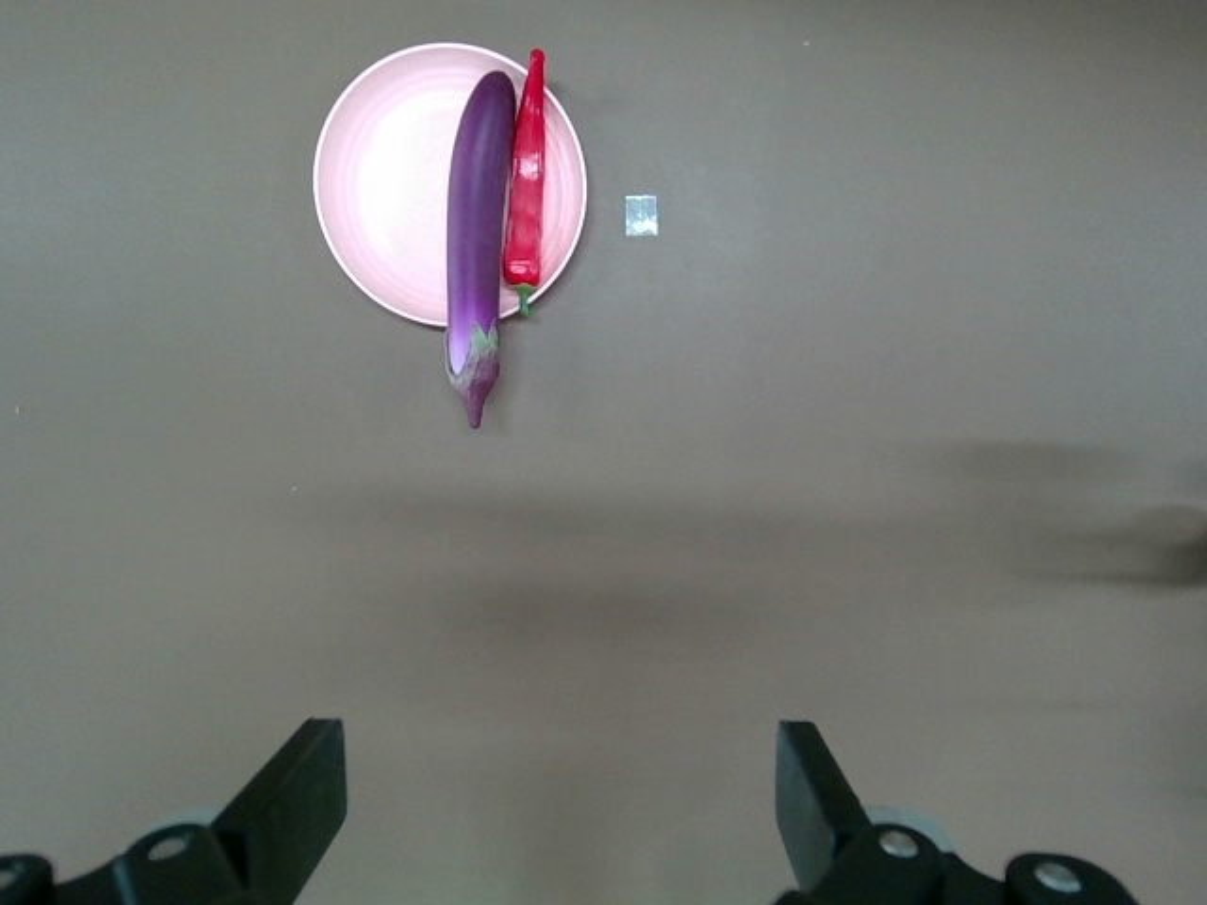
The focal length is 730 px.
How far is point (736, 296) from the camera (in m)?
0.563
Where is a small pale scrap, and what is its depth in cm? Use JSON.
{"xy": [638, 206], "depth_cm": 55.2}
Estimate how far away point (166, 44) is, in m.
0.528
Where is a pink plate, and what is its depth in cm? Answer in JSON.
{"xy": [383, 155], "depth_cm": 53.9}
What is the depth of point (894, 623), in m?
0.608
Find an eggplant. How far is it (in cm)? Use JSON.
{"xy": [479, 170], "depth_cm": 49.6}
